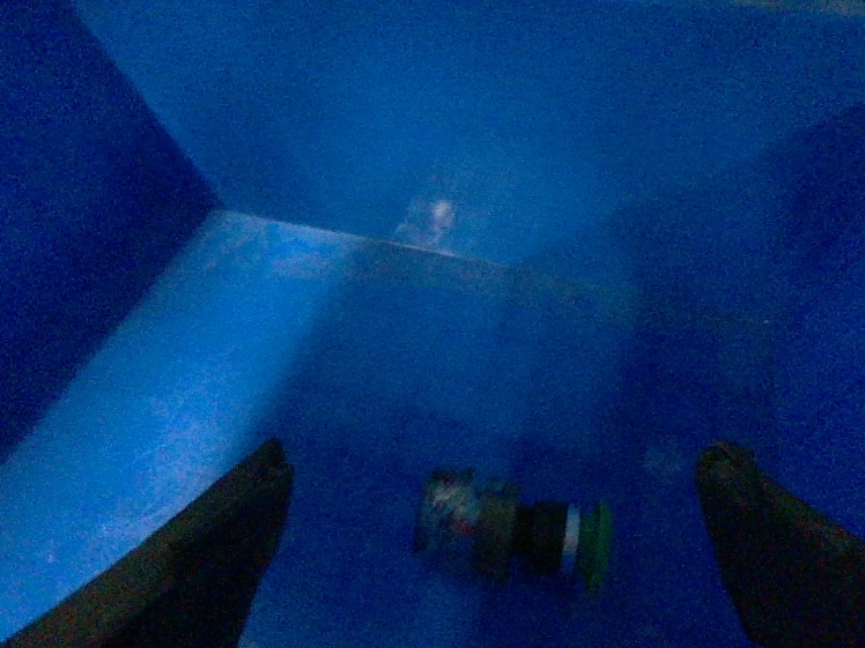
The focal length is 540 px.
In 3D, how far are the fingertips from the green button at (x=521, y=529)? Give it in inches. 5.8 in
